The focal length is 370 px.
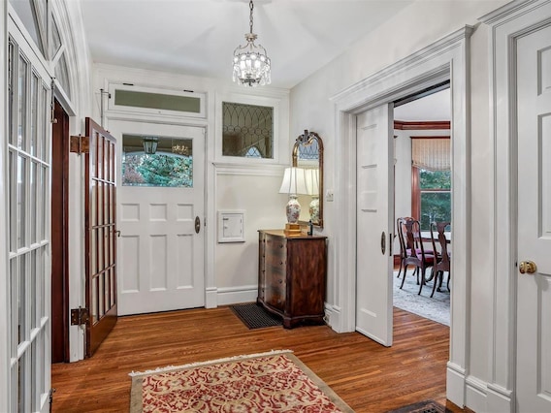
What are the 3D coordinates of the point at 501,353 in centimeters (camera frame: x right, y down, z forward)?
(122, 80, 197)

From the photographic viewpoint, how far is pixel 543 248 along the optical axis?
5.96 feet

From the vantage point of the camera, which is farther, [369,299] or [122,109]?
[122,109]

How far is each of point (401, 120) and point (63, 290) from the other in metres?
6.06

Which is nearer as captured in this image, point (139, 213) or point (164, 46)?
point (164, 46)

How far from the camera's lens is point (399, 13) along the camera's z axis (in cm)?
271

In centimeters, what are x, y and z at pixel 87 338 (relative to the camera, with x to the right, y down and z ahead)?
(-145, 103, 293)

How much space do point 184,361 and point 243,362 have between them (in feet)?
1.50

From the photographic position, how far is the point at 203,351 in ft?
9.96

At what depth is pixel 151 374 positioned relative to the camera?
8.55 feet

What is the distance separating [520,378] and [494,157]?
118cm

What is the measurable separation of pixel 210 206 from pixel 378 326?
222 cm

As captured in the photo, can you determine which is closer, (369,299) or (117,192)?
(369,299)

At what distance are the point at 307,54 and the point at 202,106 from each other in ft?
4.57

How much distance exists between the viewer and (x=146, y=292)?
13.3 feet

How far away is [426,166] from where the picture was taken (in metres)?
7.10

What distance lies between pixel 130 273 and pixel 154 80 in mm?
2101

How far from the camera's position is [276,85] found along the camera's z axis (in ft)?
14.6

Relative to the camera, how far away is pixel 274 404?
7.17 ft

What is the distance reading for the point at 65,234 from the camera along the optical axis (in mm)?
2809

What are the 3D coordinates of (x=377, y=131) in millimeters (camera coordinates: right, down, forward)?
(886, -650, 3184)

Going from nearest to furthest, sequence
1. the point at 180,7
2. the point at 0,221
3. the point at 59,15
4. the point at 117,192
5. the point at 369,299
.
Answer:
the point at 0,221 → the point at 59,15 → the point at 180,7 → the point at 369,299 → the point at 117,192

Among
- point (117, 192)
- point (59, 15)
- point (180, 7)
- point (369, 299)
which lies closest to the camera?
point (59, 15)
